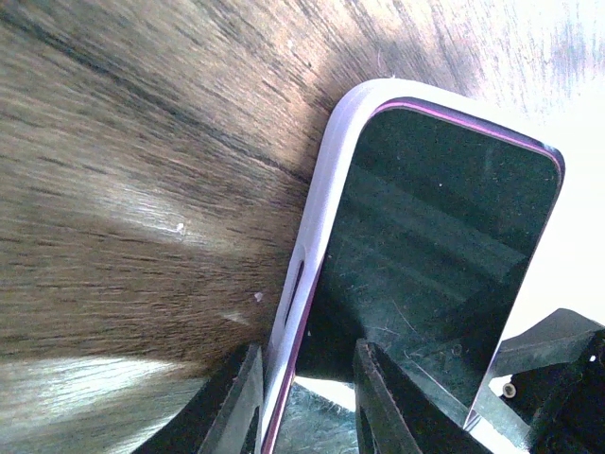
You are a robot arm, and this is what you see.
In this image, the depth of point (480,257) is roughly 10.4 cm.
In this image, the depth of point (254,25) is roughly 6.1 cm.
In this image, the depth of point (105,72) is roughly 4.8 cm.
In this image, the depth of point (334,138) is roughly 7.9 cm.
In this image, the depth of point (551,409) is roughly 16.4 cm.
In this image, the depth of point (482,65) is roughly 12.5 cm.
